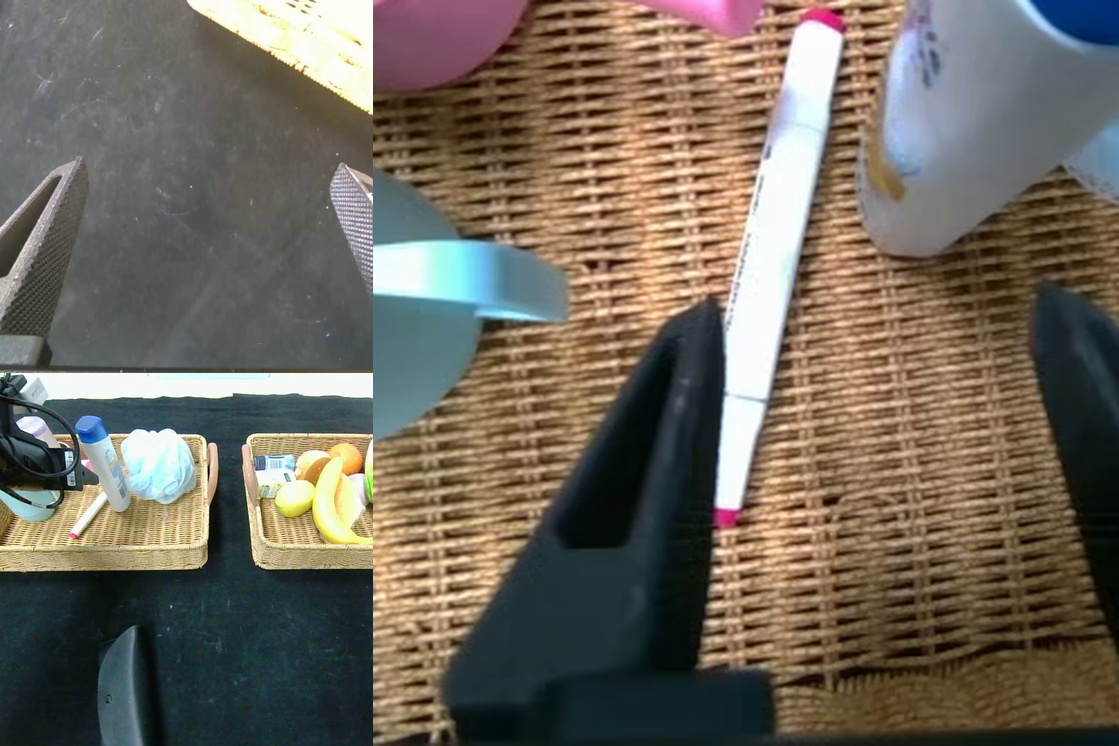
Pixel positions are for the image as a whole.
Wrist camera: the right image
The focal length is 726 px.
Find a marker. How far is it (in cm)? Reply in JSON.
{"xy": [768, 254], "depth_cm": 21.8}
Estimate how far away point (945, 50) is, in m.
0.105
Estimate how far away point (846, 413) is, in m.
0.223
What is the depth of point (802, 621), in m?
0.218
